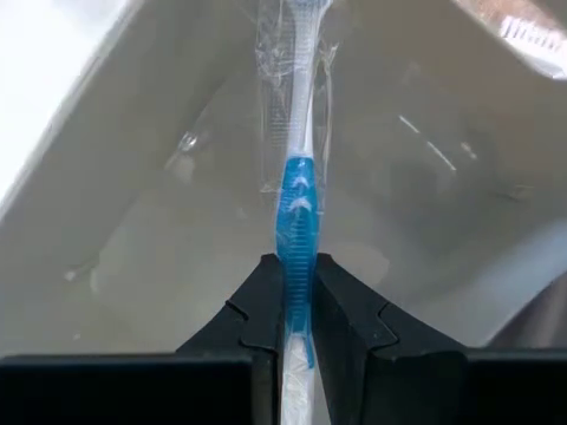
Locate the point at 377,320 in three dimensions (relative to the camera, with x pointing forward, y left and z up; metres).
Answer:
(0.070, -0.017, -0.019)

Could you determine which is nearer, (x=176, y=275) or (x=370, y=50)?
(x=370, y=50)

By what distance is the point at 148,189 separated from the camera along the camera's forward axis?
174mm

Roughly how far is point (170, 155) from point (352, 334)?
0.417 ft

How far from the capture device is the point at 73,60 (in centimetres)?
16.3

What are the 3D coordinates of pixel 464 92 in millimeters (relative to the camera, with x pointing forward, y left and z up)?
(161, -74, 49)

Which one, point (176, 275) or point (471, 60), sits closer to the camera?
point (471, 60)

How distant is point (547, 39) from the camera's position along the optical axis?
0.156m

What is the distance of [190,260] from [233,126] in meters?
0.064

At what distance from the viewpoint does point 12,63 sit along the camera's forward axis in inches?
6.47

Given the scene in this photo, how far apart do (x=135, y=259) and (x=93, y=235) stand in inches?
0.88

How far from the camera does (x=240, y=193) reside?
173mm

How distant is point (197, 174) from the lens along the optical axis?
0.172 meters

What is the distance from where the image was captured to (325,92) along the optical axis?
0.157 metres

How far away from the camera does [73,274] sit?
0.166 metres

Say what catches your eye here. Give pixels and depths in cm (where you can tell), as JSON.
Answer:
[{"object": "clear tray", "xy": [70, 177]}, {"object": "blue-and-white wrapped toothbrush", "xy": [295, 177], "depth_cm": 9.9}]

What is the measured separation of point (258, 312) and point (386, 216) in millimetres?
112
